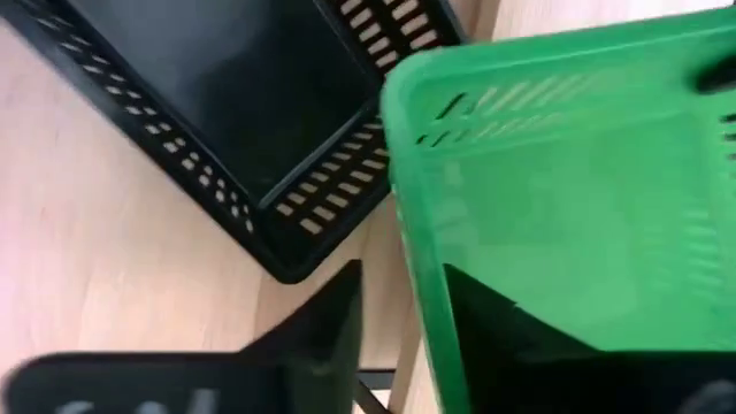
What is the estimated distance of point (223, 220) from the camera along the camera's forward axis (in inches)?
4.44

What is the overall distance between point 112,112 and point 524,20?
0.555 ft

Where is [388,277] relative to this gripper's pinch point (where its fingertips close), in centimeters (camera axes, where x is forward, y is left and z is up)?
(9.6, -0.2, -1.9)

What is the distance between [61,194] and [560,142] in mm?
188

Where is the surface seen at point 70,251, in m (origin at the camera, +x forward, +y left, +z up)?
(0.139, 0.110, -0.015)

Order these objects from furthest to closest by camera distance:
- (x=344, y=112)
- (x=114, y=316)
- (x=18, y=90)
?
(x=344, y=112) > (x=114, y=316) > (x=18, y=90)

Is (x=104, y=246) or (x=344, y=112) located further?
(x=344, y=112)

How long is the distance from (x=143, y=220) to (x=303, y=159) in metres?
0.07

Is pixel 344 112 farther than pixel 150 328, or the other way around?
pixel 344 112

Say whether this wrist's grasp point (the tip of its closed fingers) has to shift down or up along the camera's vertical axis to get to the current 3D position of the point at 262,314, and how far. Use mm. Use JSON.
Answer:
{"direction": "down", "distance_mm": 31}

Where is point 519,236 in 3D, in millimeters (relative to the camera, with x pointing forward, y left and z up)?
(145, -60, -10)

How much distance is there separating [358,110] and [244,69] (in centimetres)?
5.5

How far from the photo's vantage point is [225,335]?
0.17m

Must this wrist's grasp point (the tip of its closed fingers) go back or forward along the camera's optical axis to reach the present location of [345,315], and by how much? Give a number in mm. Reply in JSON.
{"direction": "back", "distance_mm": 39}

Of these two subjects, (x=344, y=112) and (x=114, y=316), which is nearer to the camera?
(x=114, y=316)

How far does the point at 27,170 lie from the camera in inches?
5.11

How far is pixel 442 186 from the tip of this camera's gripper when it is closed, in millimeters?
45

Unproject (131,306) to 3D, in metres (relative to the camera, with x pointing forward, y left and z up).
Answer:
(0.150, 0.095, -0.039)

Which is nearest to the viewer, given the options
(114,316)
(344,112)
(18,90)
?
(18,90)

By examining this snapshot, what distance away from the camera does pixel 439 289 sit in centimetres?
7.6

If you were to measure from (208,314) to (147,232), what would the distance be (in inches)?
1.73

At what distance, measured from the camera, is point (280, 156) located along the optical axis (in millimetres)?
169

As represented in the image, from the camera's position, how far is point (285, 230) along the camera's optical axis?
0.452 feet

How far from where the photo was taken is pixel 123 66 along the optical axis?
13.8 centimetres

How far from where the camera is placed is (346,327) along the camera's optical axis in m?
0.07

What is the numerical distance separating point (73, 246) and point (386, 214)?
13.6 centimetres

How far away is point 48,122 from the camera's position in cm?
13.1
